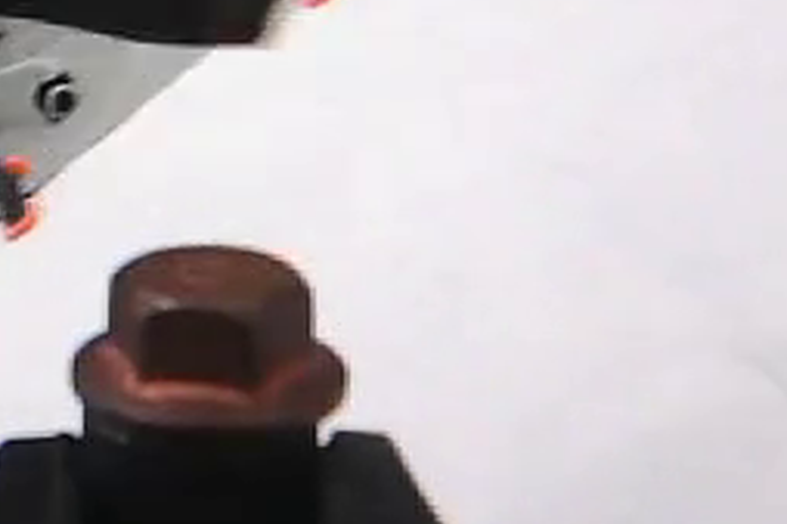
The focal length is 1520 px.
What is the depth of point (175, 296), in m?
0.104
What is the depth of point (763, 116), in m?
0.484
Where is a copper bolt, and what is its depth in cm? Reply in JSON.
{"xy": [212, 348], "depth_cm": 10.4}
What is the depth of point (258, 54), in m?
0.681
